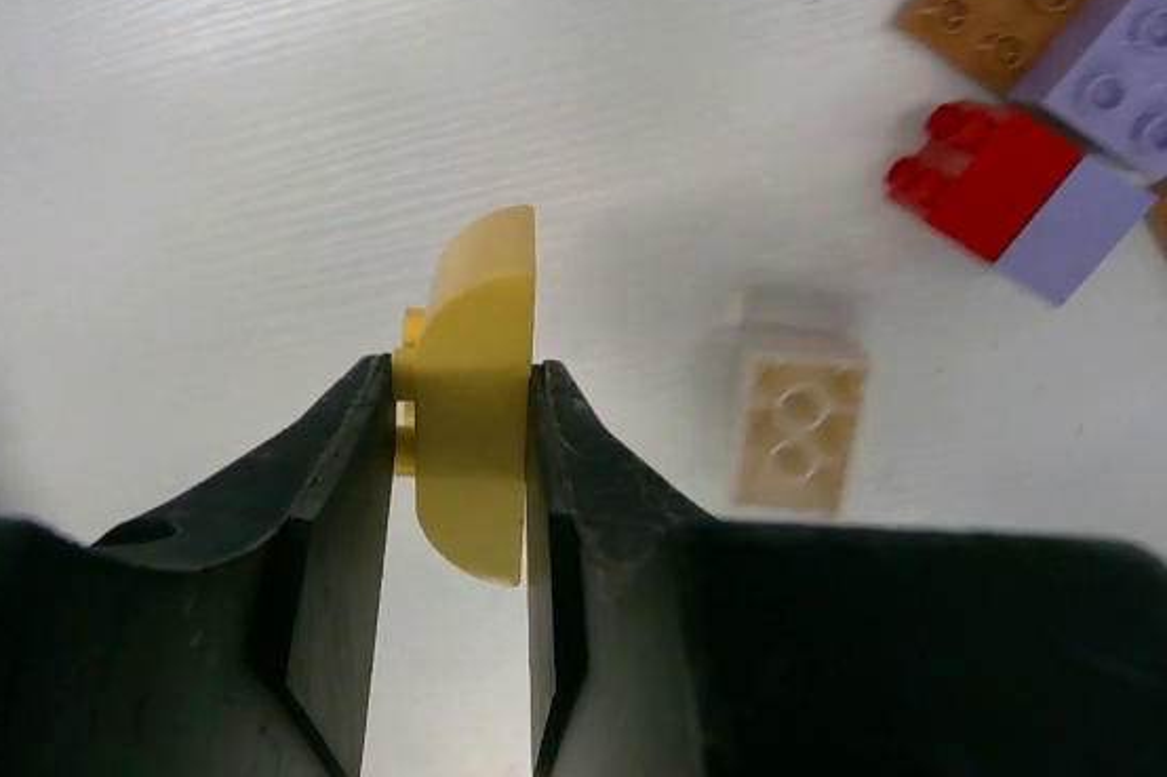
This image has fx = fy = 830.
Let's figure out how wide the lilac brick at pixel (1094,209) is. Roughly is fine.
18 mm.

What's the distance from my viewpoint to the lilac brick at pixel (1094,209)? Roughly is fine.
184 mm.

